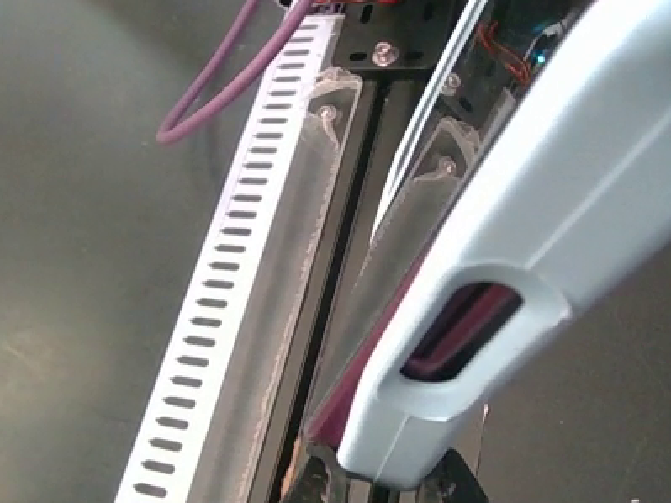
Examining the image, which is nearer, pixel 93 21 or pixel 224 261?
pixel 224 261

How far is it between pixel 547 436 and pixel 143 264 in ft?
0.80

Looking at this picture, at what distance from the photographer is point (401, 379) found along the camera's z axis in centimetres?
7.0

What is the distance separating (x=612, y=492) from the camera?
0.852 feet

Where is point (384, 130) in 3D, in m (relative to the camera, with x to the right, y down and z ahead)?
(0.029, -0.070, 0.382)

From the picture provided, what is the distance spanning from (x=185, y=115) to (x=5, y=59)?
200 mm

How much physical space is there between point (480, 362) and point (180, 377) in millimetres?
302

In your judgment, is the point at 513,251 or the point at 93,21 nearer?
the point at 513,251

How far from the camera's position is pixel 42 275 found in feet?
1.35

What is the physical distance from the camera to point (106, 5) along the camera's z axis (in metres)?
0.53

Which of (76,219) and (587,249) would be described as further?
(76,219)

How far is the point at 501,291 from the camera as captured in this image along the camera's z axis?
0.06m

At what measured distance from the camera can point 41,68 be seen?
0.51 meters

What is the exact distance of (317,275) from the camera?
0.35 m

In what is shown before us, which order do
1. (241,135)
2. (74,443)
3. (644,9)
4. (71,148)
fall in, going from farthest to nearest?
(71,148), (241,135), (74,443), (644,9)

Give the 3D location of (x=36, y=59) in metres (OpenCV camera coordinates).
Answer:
(-0.232, -0.149, 0.520)

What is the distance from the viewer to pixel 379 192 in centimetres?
36.2

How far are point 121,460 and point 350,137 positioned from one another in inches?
8.43

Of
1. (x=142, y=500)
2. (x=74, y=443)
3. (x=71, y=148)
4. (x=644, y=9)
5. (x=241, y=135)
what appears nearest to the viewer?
(x=644, y=9)

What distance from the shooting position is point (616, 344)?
0.29 m

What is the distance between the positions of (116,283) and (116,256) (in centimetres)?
1.8

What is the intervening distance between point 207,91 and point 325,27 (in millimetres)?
88

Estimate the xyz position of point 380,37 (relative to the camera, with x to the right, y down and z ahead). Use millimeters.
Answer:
(28, -131, 405)
